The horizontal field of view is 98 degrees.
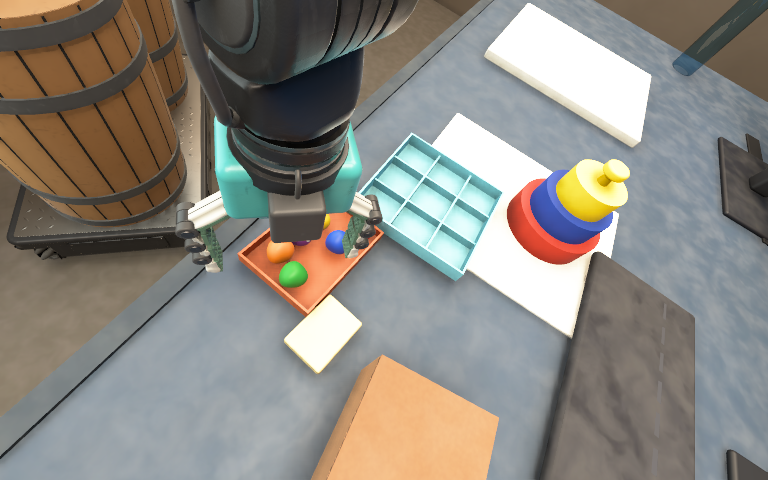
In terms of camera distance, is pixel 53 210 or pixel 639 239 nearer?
pixel 639 239

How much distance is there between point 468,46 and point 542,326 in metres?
0.67

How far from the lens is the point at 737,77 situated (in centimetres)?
194.5

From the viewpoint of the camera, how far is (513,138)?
2.186 ft

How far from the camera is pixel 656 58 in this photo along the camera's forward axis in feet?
3.47

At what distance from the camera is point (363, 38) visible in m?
0.13

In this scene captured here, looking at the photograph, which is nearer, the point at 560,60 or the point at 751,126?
the point at 560,60

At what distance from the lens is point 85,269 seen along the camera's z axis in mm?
1030

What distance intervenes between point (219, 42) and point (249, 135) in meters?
0.05

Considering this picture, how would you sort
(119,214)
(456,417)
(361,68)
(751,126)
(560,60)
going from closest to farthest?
1. (361,68)
2. (456,417)
3. (560,60)
4. (119,214)
5. (751,126)

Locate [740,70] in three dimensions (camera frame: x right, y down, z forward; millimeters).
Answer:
(2045, -972, 1919)

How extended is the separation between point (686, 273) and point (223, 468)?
2.529ft

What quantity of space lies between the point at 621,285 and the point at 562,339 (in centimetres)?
14.2

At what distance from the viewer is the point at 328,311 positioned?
0.39 m

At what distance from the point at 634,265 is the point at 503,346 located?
324 mm

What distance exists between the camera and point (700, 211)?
712 mm

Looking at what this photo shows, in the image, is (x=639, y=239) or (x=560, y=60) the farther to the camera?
(x=560, y=60)

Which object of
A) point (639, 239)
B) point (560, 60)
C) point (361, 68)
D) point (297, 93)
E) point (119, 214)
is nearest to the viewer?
point (297, 93)

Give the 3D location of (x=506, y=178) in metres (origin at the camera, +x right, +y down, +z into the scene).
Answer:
(0.217, -0.109, 0.593)

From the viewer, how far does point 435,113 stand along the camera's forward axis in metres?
0.64

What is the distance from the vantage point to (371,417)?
0.904ft

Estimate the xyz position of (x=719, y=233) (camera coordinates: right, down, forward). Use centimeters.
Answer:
(69.3, -1.3, 69.1)

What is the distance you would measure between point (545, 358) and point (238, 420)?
38.1 cm
